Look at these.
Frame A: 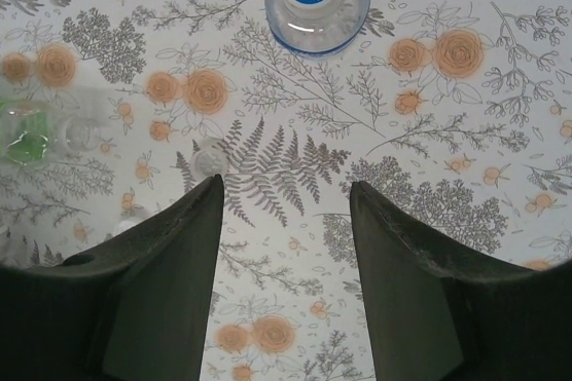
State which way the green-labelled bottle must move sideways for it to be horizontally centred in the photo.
right
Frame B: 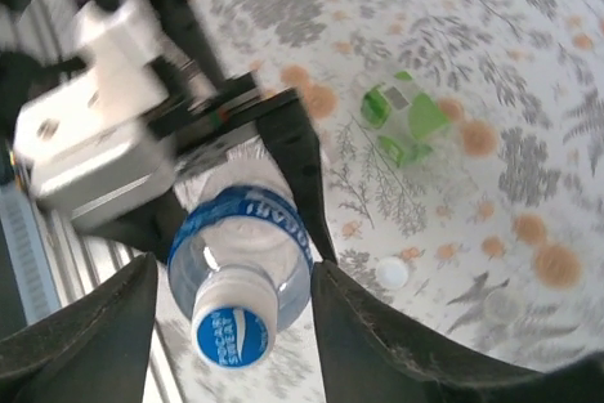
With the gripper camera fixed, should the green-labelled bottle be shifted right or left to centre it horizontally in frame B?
left
